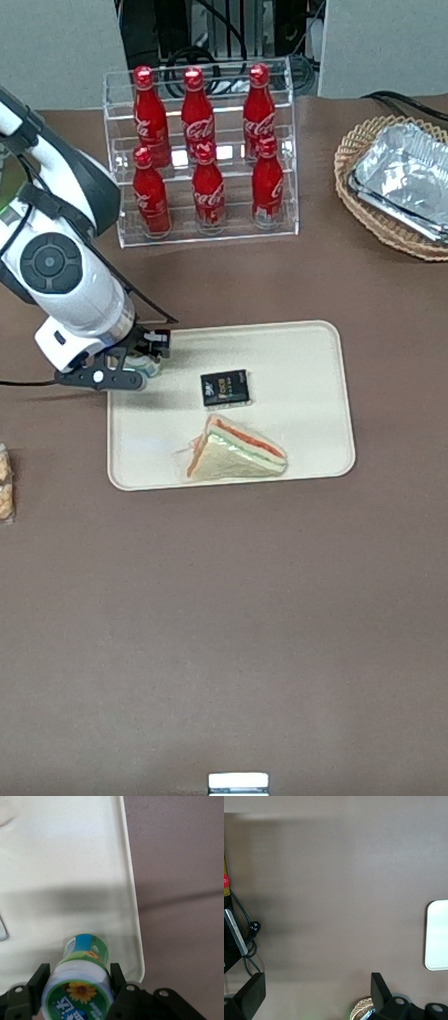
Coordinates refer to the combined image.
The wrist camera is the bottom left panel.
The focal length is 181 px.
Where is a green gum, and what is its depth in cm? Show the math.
Pixel: (80, 975)
Edges: (49, 977), (109, 977)
Span in the image = 109 - 49 = 60 px
True span: about 4.4 cm
Depth = focal length * true span / span in the image = 181 * 4.4 / 60 = 13.3 cm
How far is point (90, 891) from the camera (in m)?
0.188
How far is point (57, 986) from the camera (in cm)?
12.3
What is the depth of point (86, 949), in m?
0.166
